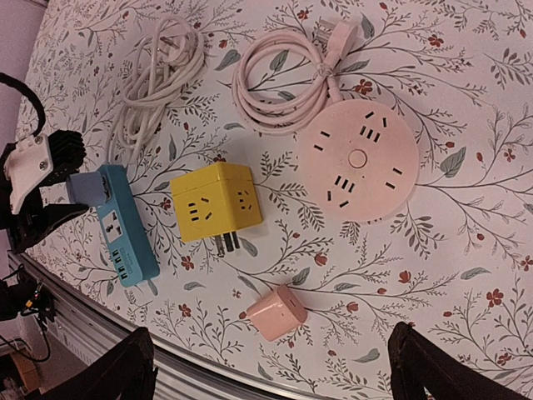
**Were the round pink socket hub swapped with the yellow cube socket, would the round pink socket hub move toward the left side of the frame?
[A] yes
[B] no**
A

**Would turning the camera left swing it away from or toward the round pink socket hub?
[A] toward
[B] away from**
B

